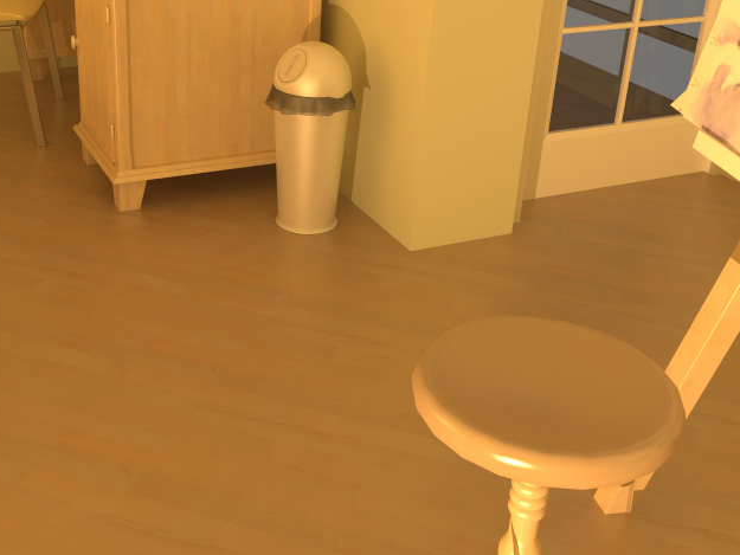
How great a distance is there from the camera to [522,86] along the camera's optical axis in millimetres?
2871

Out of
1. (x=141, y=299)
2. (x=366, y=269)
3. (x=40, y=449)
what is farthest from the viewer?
(x=366, y=269)

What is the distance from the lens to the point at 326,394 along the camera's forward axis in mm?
2293

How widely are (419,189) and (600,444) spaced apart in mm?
1645

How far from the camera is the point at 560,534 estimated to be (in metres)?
1.96

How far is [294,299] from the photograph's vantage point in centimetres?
265

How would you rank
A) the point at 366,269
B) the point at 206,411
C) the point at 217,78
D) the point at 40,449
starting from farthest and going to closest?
the point at 217,78 > the point at 366,269 > the point at 206,411 > the point at 40,449

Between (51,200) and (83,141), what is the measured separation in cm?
26

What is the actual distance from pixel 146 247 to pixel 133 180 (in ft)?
0.84

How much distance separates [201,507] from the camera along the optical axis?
194cm

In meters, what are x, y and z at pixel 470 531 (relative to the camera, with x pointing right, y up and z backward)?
(0.18, -0.46, -1.94)

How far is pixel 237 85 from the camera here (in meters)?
3.06

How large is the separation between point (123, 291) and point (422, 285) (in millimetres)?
770

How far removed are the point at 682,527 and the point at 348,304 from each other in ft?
3.22

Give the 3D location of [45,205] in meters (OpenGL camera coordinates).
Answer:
(-0.96, 0.21, -3.05)

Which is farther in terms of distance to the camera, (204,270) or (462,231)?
(462,231)

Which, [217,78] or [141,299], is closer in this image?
[141,299]

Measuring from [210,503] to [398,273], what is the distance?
3.39 feet

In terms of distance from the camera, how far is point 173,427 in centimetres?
215

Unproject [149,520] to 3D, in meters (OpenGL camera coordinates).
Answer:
(-0.40, -0.44, -1.90)

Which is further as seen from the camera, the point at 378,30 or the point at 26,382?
the point at 378,30

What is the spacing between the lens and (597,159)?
338cm

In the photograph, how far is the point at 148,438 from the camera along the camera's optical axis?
211 cm
